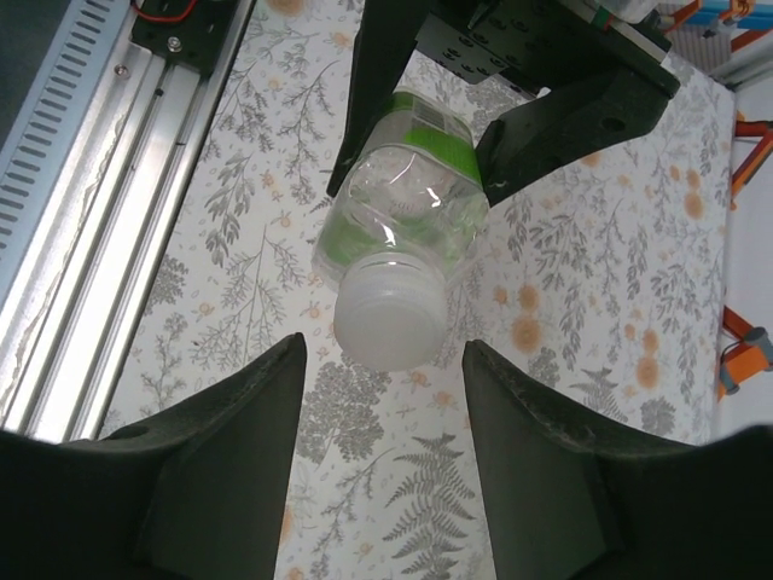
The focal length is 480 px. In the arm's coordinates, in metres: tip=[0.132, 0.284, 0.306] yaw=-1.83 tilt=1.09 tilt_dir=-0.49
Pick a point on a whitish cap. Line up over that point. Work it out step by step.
Whitish cap: pixel (384, 320)
Spot straight below the gripper: (381, 349)
Error right in the image ≈ 0.000 m
Error up in the image ≈ 0.009 m
Image right, in the arm's axes = (cos(yaw), sin(yaw)) = (cos(-1.83), sin(-1.83)) = (-0.256, -0.967)
Image up, in the arm's axes = (-sin(yaw), cos(yaw)) = (0.967, -0.256)
Move = error right × image right + error up × image up = 0.000 × (-0.256, -0.967) + 0.009 × (0.967, -0.256) = (0.009, -0.002) m
Target = tip + move = (0.132, 0.284) + (0.009, -0.002) = (0.141, 0.282) m
Distance to move = √(0.009² + (-0.002)²) = 0.009 m
Lined up before the move (within 0.02 m)? 0.009 < 0.02, so yes
